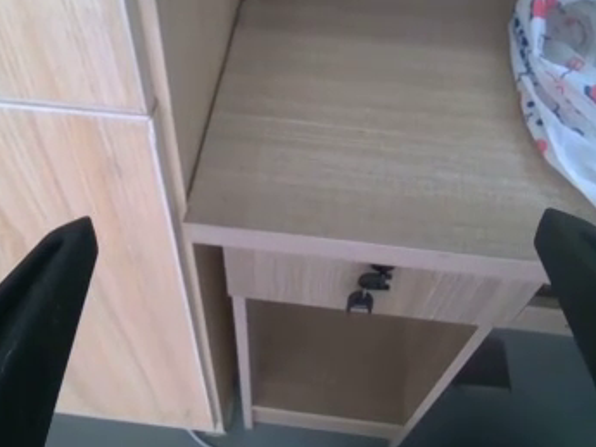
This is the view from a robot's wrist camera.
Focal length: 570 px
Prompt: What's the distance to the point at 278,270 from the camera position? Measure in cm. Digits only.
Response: 53

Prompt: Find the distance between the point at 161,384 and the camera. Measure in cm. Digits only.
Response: 78

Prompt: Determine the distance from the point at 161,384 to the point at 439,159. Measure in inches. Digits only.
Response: 20

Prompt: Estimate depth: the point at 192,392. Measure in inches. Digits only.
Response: 31

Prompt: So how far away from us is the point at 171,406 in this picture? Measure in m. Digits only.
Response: 0.86

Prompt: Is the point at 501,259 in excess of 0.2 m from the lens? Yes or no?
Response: Yes

